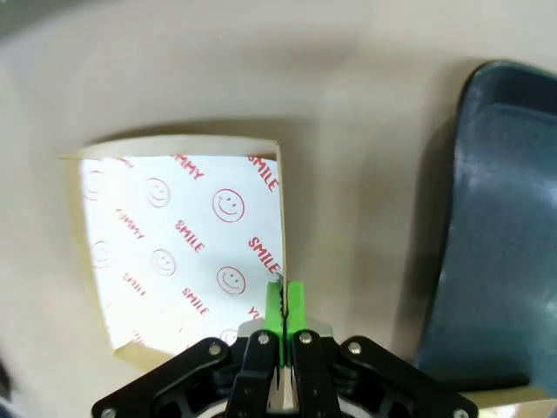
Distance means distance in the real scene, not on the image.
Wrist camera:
The segment joining pixel (83, 265) and pixel (495, 188) has a length of 26.6 centimetres.
The estimated depth of pixel (35, 387) from the camera is 29.3 centimetres.
Along the camera's viewing axis, pixel (83, 265) is 19.1 centimetres out.
